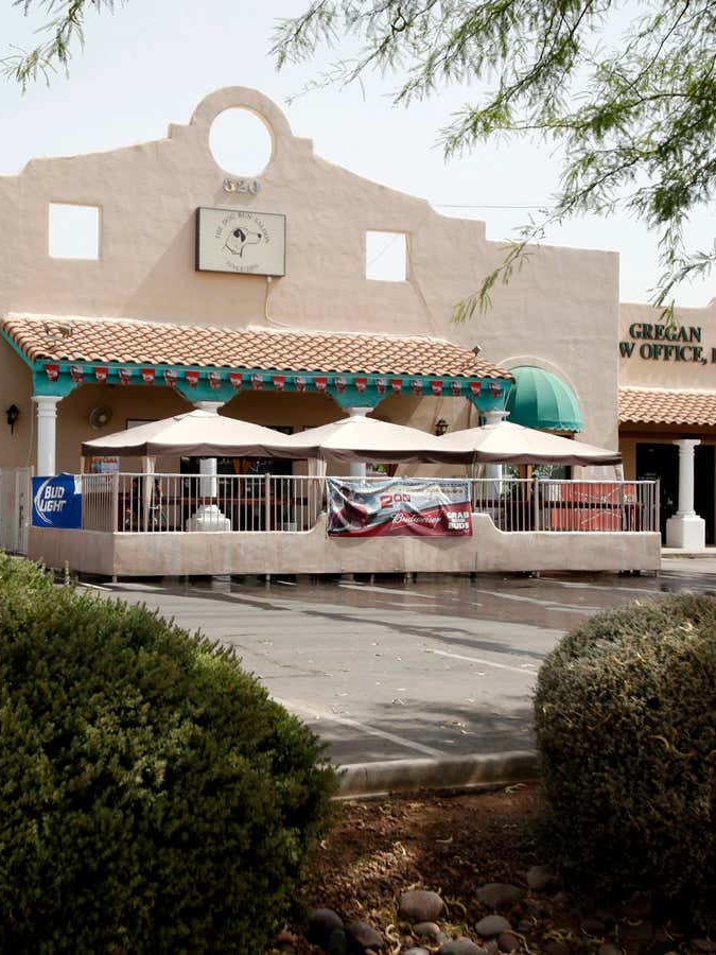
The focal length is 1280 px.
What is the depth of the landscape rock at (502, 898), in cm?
448.4
